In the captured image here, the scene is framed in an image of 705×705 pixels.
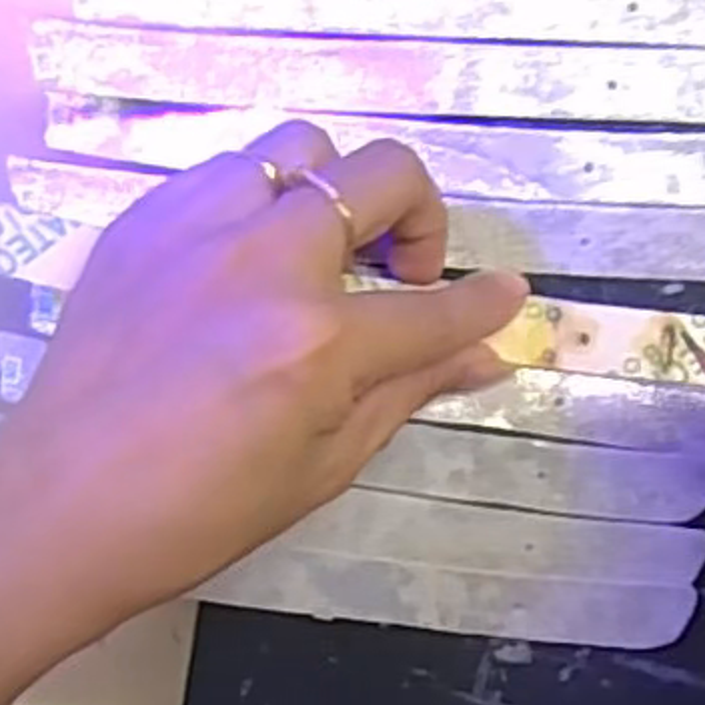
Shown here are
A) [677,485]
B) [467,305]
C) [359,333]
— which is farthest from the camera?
[677,485]

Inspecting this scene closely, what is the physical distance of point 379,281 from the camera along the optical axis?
11.65 inches

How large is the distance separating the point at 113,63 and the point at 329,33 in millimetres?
56

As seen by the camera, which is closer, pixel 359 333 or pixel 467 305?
pixel 359 333

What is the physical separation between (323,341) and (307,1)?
0.107 meters

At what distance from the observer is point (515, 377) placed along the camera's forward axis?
0.306 meters

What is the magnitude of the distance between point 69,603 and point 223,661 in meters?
0.086

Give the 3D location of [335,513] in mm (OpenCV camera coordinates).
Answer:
(-5, 43, 315)

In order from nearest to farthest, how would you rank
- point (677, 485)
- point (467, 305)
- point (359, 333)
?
point (359, 333) < point (467, 305) < point (677, 485)

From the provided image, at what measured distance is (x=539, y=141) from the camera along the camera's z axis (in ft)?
0.975

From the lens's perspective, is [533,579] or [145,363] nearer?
[145,363]

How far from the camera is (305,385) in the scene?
23.3 centimetres

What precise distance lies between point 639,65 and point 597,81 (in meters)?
0.011

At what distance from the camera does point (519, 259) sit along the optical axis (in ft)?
0.990

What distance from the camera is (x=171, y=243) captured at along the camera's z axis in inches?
9.91

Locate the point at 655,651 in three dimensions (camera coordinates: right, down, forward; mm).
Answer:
(80, 79, 313)

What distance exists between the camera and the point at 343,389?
0.239 meters

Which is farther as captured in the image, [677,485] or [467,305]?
[677,485]

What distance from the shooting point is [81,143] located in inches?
12.28

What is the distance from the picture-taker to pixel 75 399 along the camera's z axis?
0.813ft

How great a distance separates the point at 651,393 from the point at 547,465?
3.3 centimetres

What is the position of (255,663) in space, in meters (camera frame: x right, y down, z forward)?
(-0.027, 0.085, 0.321)

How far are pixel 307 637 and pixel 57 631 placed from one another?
8.9 centimetres
